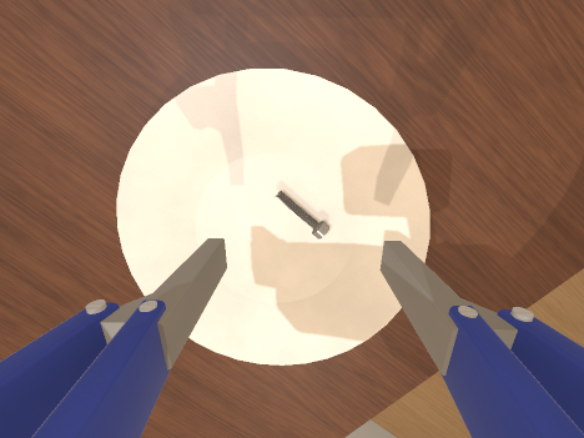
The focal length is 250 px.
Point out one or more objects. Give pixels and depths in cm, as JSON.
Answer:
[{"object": "bolt", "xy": [306, 216], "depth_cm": 16.0}, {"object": "plate", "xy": [272, 253], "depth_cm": 17.8}]

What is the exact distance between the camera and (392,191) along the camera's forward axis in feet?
0.487

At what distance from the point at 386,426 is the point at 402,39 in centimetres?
178.2

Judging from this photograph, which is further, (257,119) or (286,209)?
(286,209)

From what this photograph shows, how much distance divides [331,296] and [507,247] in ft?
0.410

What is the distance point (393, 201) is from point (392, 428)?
1.737 meters

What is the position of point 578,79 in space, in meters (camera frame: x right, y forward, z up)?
(0.160, 0.139, 0.078)

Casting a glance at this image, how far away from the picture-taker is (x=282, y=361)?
0.184 m

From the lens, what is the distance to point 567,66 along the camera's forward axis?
0.138 m

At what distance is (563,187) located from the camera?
0.156 m

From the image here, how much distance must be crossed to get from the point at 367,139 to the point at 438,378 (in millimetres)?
1539

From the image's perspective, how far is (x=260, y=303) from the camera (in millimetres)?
190

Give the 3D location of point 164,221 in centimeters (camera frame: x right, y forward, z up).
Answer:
(-8.4, 16.8, -0.2)

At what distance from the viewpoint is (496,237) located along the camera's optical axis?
0.552 feet

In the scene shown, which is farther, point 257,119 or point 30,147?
point 30,147

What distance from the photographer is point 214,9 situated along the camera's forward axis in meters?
0.141

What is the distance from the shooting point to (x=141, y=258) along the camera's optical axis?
6.63 inches

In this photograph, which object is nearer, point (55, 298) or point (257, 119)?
point (257, 119)
